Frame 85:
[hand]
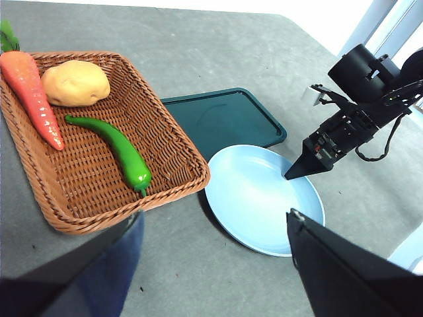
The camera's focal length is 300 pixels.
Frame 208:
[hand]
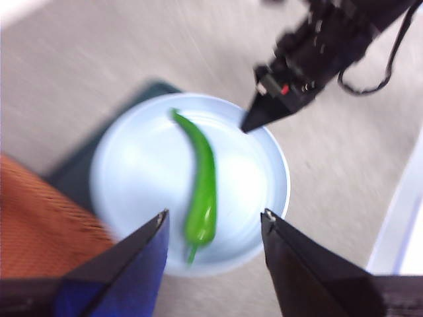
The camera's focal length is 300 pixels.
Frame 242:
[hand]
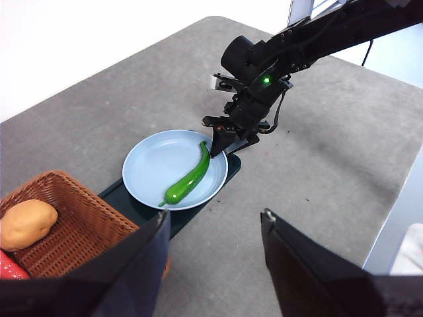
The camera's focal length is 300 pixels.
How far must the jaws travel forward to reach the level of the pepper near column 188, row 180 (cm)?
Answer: 39.4 cm
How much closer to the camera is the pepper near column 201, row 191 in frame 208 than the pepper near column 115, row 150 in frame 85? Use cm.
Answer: 6.4 cm
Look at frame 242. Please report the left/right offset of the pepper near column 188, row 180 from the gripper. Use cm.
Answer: left 5.2 cm
